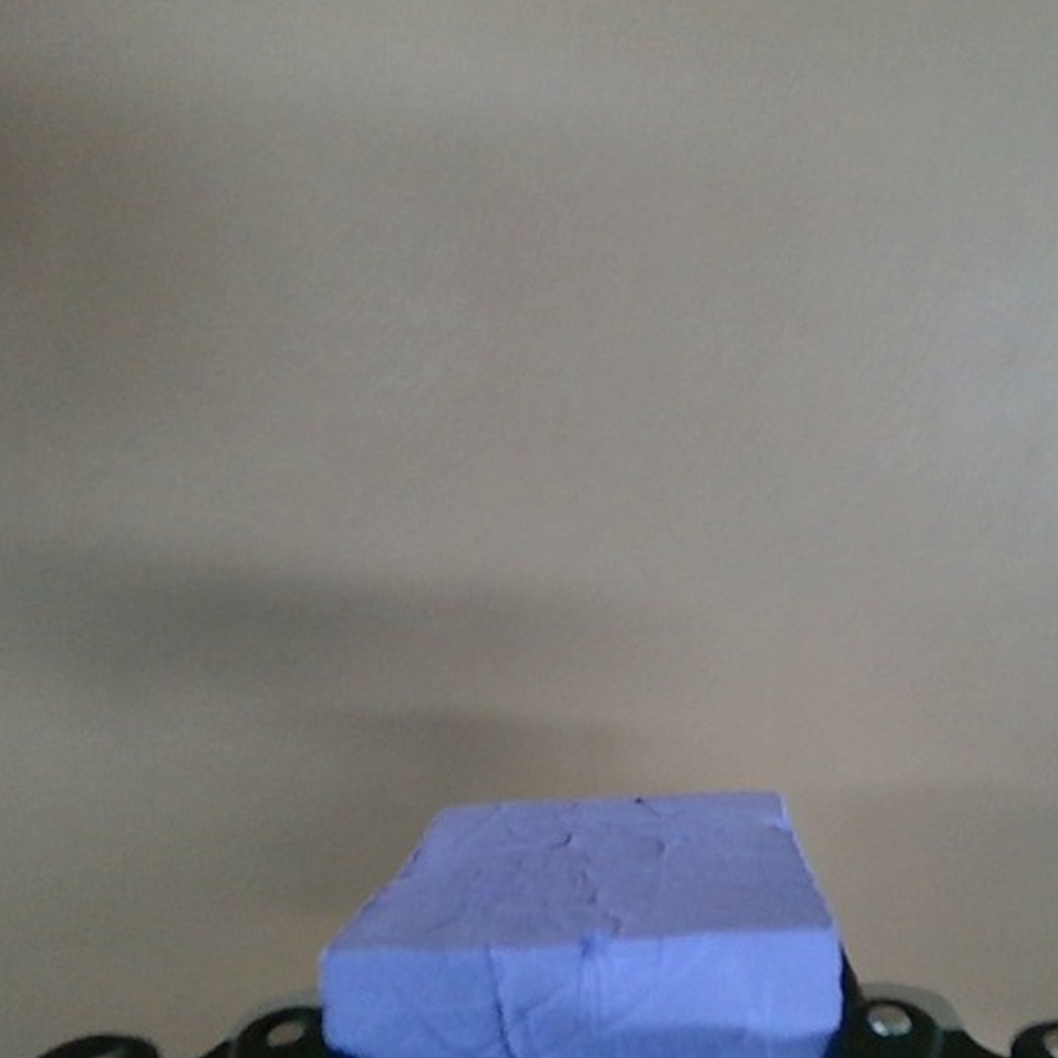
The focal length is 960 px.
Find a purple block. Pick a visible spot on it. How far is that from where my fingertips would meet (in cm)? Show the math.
Where the fingertips would meet: pixel (611, 923), depth ~ 16.4 cm
Purple block: pixel (583, 979), depth ~ 11.5 cm
Ahead = object depth - fingertip depth = 11.5 - 16.4 = -4.9 cm
Right of the fingertips ~ 0.0 cm
Down from the fingertips ~ -1.1 cm
Straight-line distance = sqrt(ahead**2 + right**2 + down**2) = sqrt((-4.9)**2 + 0.0**2 + (-1.1)**2) = 5.0 cm
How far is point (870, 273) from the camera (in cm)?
28.1
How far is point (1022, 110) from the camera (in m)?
0.275
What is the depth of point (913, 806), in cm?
29.2
